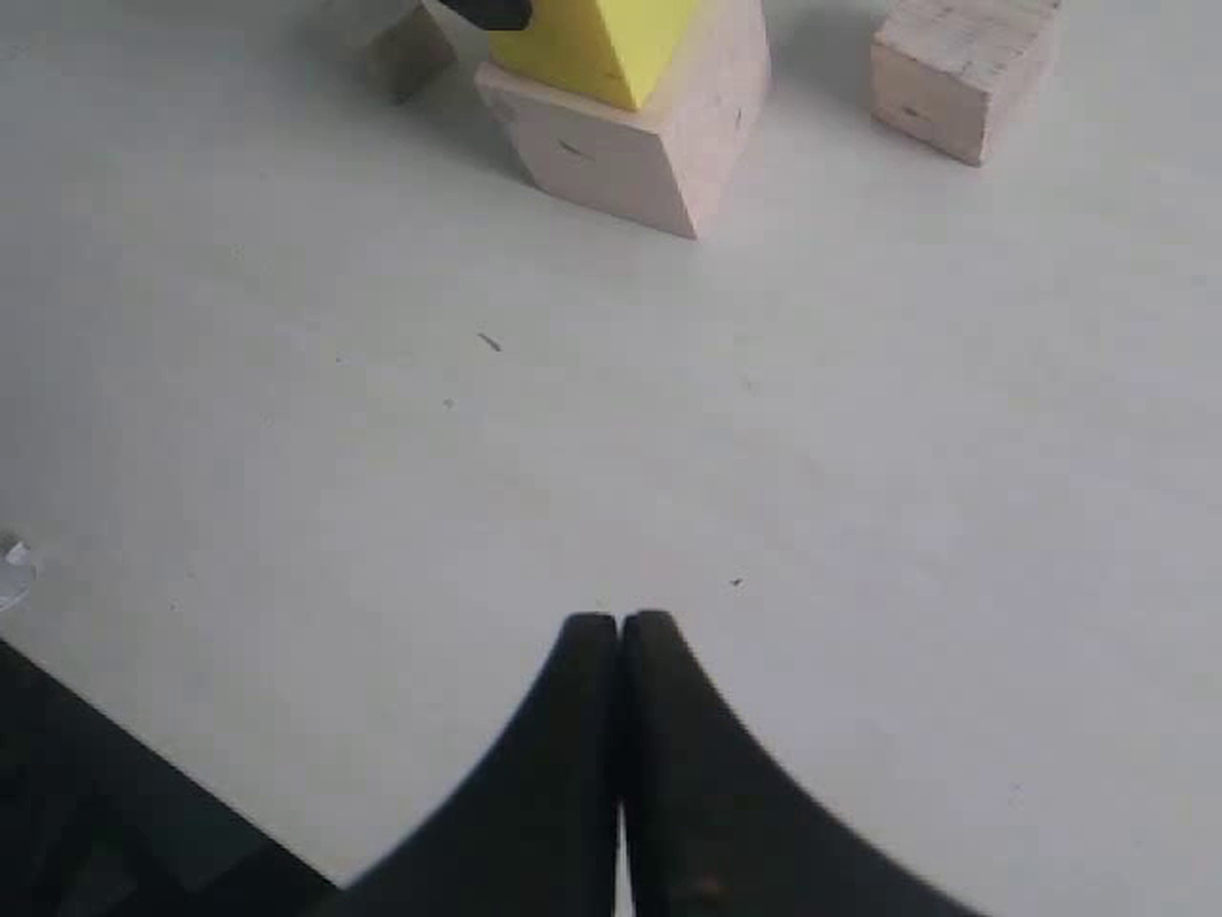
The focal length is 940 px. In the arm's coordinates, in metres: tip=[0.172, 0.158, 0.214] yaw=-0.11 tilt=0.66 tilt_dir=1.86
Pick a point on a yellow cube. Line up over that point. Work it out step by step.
Yellow cube: pixel (600, 48)
Where the gripper would land: (787, 672)
Error right in the picture ≈ -0.045 m
Error up in the picture ≈ 0.195 m
Picture right, in the arm's axes = (cos(yaw), sin(yaw)) = (cos(-0.11), sin(-0.11)) = (0.994, -0.110)
Picture up, in the arm's axes = (-sin(yaw), cos(yaw)) = (0.110, 0.994)
Move = error right * picture right + error up * picture up = -0.045 * (0.994, -0.110) + 0.195 * (0.110, 0.994) = (-0.023, 0.199) m
Goal = tip + move = (0.172, 0.158) + (-0.023, 0.199) = (0.149, 0.357) m
Distance to move = sqrt((-0.023)^2 + 0.199^2) = 0.200 m
Lined up before the move (within 0.02 m)? 0.200 >= 0.02, so no
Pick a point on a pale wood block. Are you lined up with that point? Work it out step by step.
Pale wood block: pixel (655, 163)
Where the gripper would land: (787, 672)
Error right in the picture ≈ -0.038 m
Error up in the picture ≈ 0.182 m
Picture right, in the arm's axes = (cos(yaw), sin(yaw)) = (cos(-0.11), sin(-0.11)) = (0.994, -0.110)
Picture up, in the arm's axes = (-sin(yaw), cos(yaw)) = (0.110, 0.994)
Move = error right * picture right + error up * picture up = -0.038 * (0.994, -0.110) + 0.182 * (0.110, 0.994) = (-0.018, 0.185) m
Goal = tip + move = (0.172, 0.158) + (-0.018, 0.185) = (0.154, 0.343) m
Distance to move = sqrt((-0.018)^2 + 0.185^2) = 0.186 m
Lined up (within 0.02 m)? 0.186 >= 0.02, so no
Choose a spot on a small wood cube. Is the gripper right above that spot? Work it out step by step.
Small wood cube: pixel (957, 65)
Where the gripper would land: (787, 672)
Error right in the picture ≈ 0.069 m
Error up in the picture ≈ 0.209 m
Picture right, in the arm's axes = (cos(yaw), sin(yaw)) = (cos(-0.11), sin(-0.11)) = (0.994, -0.110)
Picture up, in the arm's axes = (-sin(yaw), cos(yaw)) = (0.110, 0.994)
Move = error right * picture right + error up * picture up = 0.069 * (0.994, -0.110) + 0.209 * (0.110, 0.994) = (0.092, 0.200) m
Goal = tip + move = (0.172, 0.158) + (0.092, 0.200) = (0.264, 0.358) m
Distance to move = sqrt(0.092^2 + 0.200^2) = 0.220 m
Lined up (within 0.02 m)? 0.220 >= 0.02, so no
